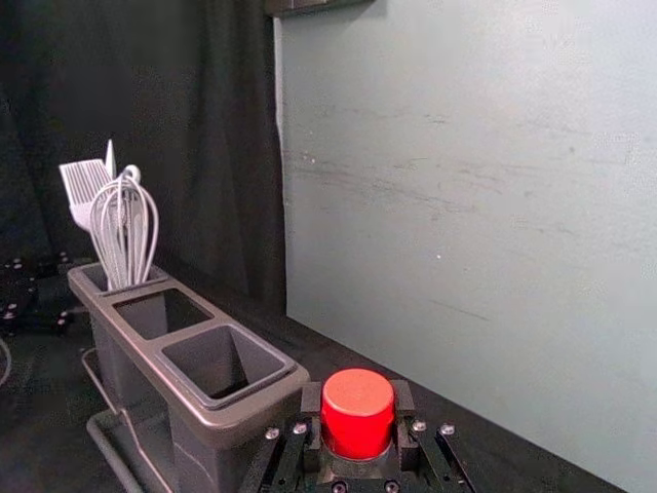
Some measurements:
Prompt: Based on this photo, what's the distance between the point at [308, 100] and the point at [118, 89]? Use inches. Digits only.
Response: 15.0

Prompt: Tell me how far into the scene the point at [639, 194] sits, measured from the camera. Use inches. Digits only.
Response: 20.9

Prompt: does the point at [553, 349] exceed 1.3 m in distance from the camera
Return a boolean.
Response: false

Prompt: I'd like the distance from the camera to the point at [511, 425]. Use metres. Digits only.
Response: 0.736

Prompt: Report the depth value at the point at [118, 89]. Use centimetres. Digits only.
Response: 78.0

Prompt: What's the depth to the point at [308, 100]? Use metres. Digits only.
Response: 0.890

